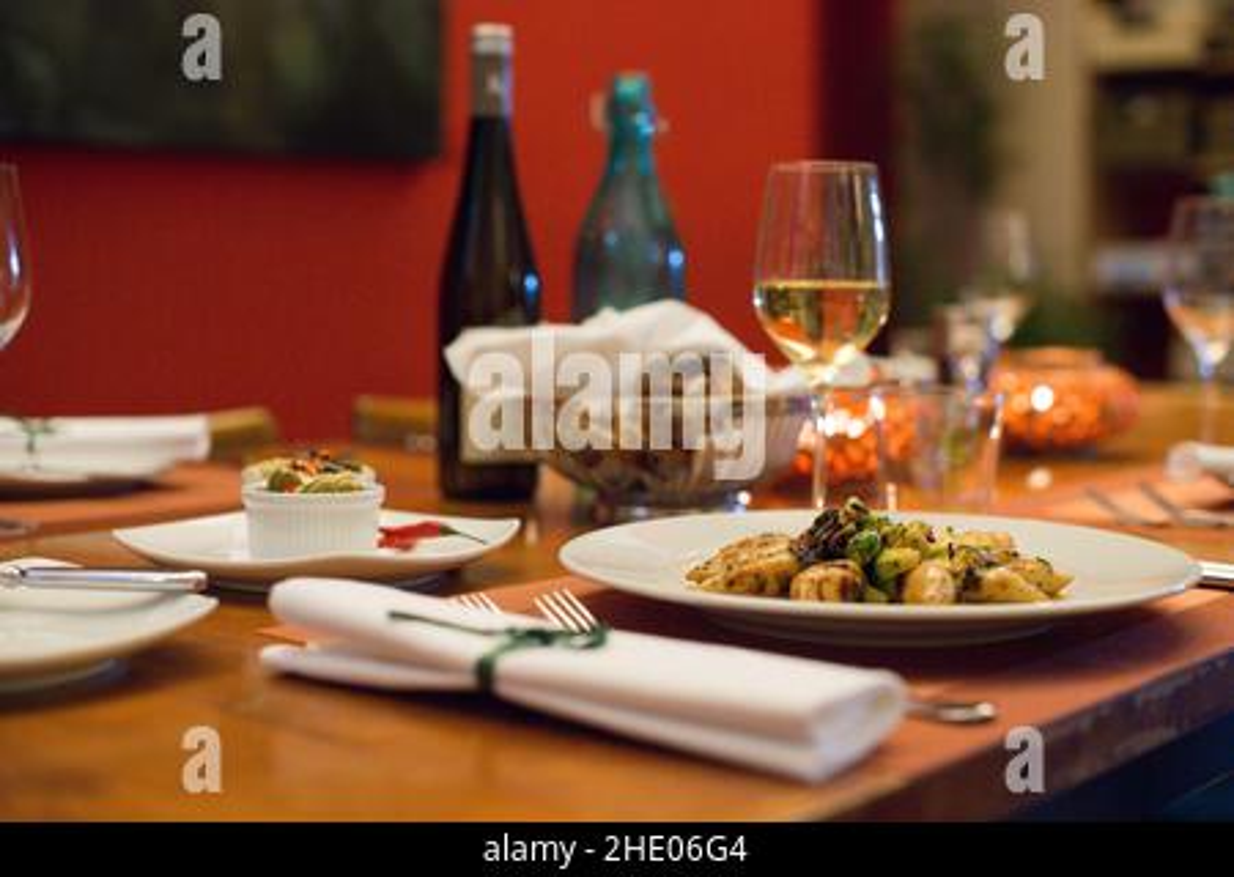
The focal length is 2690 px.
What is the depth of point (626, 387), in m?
1.474
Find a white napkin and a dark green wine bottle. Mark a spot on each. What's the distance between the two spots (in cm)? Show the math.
White napkin: pixel (601, 678), depth ≈ 97.9 cm
Dark green wine bottle: pixel (486, 272), depth ≈ 168.0 cm
Gap in the image plane ≈ 20.6 cm
Depth gap = 168.0 - 97.9 = 70.1 cm
Distance = √(gap in the image plane² + depth gap²) = √(20.6² + 70.1²) = 73.1 cm
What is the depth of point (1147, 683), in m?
1.081
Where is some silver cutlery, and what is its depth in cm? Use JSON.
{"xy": [588, 623], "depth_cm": 114.0}
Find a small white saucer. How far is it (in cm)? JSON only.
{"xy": [371, 563], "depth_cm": 122.2}
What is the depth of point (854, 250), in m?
1.394
